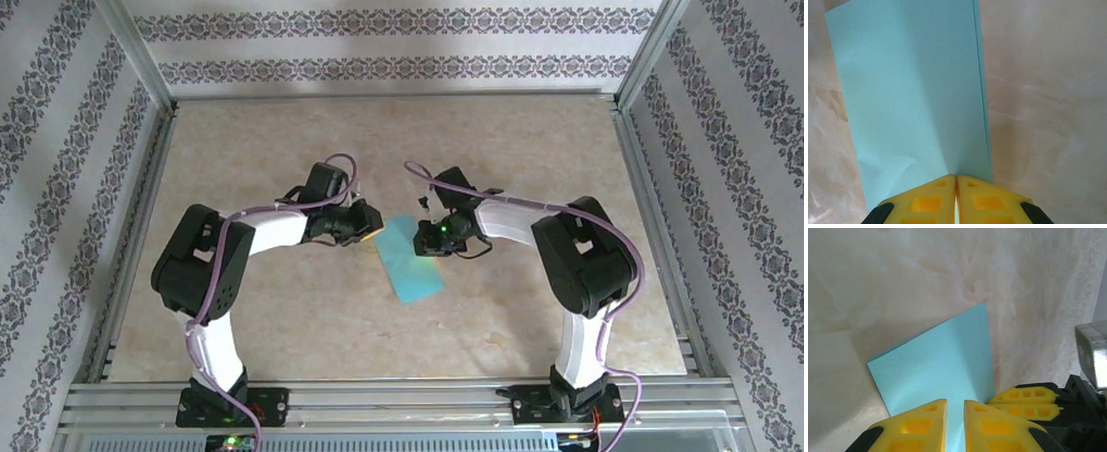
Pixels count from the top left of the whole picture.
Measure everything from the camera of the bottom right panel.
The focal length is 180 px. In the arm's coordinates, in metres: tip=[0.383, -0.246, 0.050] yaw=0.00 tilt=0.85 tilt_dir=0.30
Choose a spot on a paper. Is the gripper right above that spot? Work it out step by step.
Paper: at (939, 363)
Spot straight below the gripper: (918, 388)
Gap right in the picture ≈ 0.017 m
Gap up in the picture ≈ 0.011 m
Picture right, in the arm's axes = (cos(yaw), sin(yaw)) = (cos(0.00), sin(0.00)) = (1.000, 0.000)
Picture up, in the arm's axes = (-sin(yaw), cos(yaw)) = (0.000, 1.000)
Move = gap right × picture right + gap up × picture up = 0.017 × (1.000, 0.000) + 0.011 × (0.000, 1.000) = (0.017, 0.011) m
Target = tip + move = (0.383, -0.246) + (0.017, 0.011) = (0.400, -0.235) m
Length of the move = √(0.017² + 0.011²) = 0.02025 m
Lined up (within 0.02 m)? 0.02025 ≥ 0.02, so no
